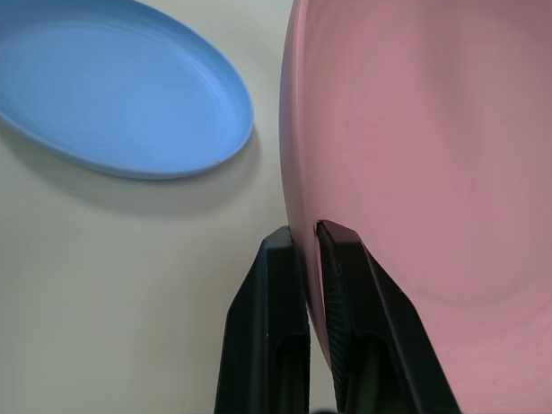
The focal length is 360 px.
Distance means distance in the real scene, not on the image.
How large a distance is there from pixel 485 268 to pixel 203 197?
0.166m

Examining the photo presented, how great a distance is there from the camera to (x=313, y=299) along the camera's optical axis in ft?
0.264

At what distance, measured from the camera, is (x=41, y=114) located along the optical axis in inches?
8.01

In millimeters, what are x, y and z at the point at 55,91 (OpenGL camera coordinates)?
(-139, 73, -220)

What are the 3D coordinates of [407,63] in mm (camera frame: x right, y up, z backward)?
(49, 53, -131)

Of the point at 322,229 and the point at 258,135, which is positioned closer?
the point at 322,229

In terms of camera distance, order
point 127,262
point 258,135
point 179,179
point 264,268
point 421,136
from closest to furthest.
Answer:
point 264,268 < point 421,136 < point 127,262 < point 179,179 < point 258,135

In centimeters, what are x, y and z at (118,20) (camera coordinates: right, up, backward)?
(-12.5, 14.8, -27.7)

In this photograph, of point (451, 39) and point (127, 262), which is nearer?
point (451, 39)

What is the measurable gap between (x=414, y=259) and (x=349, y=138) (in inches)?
2.02

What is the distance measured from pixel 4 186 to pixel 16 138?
3.2 cm

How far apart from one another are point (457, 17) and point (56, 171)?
20.8 centimetres

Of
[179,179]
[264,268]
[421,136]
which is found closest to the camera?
[264,268]

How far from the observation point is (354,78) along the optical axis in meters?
0.118

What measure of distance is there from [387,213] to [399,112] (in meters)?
0.037

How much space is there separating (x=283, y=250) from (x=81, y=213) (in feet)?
0.501

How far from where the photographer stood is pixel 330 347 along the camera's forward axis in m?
0.072

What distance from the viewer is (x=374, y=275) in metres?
0.072

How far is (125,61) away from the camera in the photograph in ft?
0.886

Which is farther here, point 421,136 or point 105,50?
point 105,50

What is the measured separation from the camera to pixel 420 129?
0.133 meters

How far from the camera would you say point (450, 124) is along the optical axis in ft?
0.459

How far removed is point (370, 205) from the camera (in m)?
0.121
